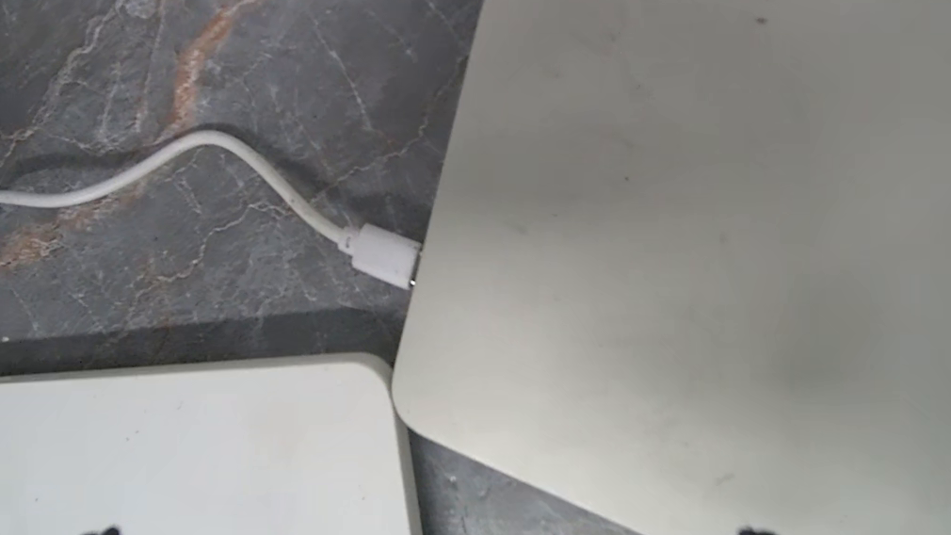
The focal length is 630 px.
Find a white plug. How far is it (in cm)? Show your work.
Pixel: (382, 251)
Edges: (343, 238), (415, 267)
Size in pixels = √((415 − 343)² + (267 − 238)²) = 78 px
Real size ≈ 1.9 cm
Depth = focal length × real size / size in pixels = 630 × 1.9 / 78 = 15.3 cm
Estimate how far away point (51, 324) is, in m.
0.198
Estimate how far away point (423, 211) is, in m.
0.158
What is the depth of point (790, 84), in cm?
11.9
